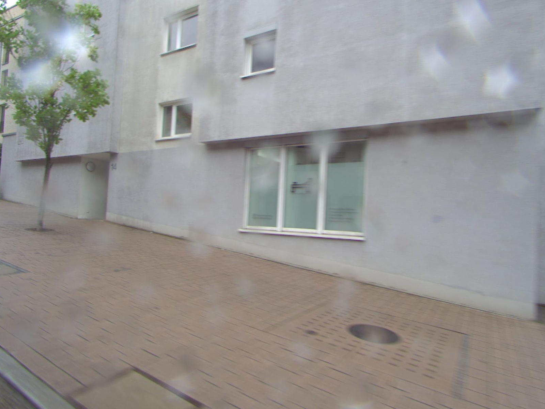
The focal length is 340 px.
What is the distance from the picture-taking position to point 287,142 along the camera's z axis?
8.38 metres

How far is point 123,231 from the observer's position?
1034 centimetres

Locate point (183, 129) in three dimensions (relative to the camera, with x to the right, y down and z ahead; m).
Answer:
(-3.21, -2.62, 12.40)

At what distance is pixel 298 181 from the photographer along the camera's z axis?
27.5 ft

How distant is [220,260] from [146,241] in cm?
251

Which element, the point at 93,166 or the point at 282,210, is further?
the point at 93,166

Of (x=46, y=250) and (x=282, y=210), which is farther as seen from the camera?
(x=282, y=210)

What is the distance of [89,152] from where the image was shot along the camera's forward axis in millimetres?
12697

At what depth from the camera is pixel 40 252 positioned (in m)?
6.79

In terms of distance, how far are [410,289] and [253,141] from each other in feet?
17.0

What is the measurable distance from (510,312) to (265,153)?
25.3ft

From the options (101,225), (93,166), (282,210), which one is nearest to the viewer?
(282,210)

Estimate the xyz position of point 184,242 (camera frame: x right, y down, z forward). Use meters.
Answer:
(-2.53, 1.06, 9.82)

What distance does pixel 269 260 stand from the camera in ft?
27.2

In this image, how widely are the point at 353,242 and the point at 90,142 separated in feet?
34.1

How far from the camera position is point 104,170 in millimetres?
14243

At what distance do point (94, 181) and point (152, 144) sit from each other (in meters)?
4.38

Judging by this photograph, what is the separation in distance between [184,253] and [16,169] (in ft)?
43.8

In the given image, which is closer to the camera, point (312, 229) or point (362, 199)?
point (362, 199)

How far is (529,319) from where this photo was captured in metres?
5.49

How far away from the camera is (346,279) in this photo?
7.20 metres

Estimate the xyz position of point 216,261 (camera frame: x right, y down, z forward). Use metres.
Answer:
(-1.26, 1.25, 7.62)

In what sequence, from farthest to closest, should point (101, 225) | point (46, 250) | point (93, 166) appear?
point (93, 166) → point (101, 225) → point (46, 250)
